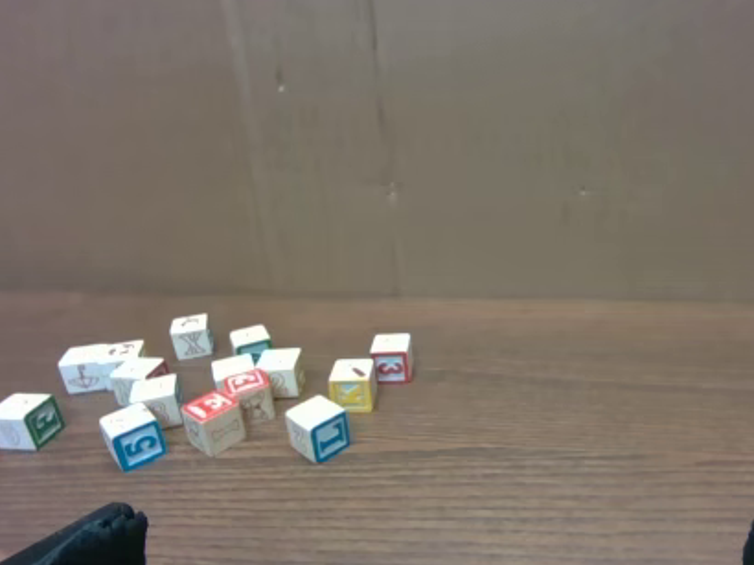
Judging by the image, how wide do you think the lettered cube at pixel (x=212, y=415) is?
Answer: 41 millimetres.
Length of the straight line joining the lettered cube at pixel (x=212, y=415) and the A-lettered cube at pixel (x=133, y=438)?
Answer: 55 millimetres.
